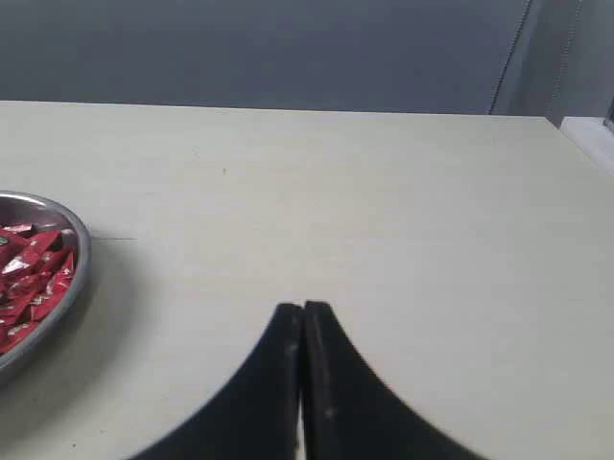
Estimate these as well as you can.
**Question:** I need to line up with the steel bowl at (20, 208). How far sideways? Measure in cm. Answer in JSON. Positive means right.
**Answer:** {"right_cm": -23.8}

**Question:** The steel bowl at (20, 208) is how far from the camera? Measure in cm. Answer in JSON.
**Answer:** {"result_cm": 40.5}

